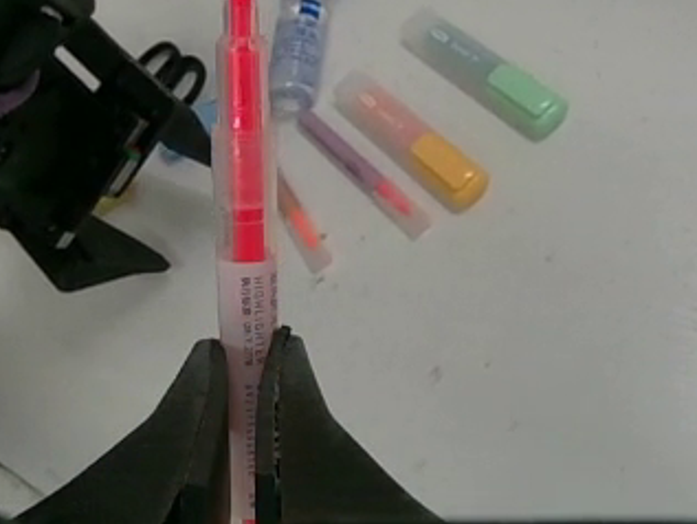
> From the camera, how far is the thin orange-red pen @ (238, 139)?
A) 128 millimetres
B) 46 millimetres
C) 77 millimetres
A
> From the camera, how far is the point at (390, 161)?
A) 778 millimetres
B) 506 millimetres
B
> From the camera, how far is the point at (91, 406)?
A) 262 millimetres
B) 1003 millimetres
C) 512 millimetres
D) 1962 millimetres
C
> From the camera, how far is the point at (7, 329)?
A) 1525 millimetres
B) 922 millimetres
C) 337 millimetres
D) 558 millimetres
D
